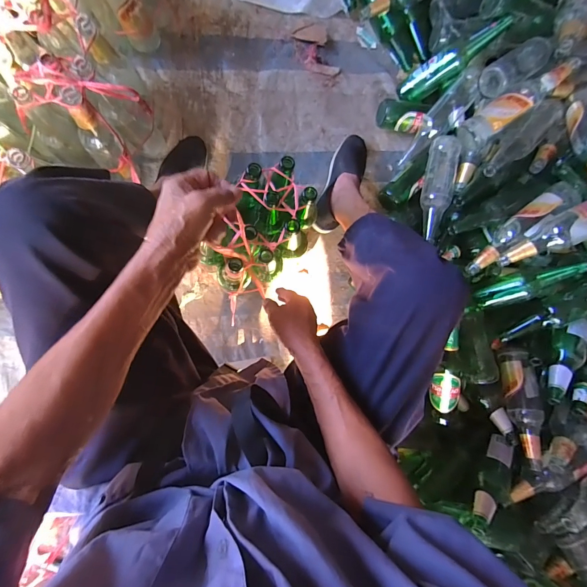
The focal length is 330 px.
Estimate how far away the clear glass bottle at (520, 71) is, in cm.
73.4
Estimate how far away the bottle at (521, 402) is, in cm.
72.9
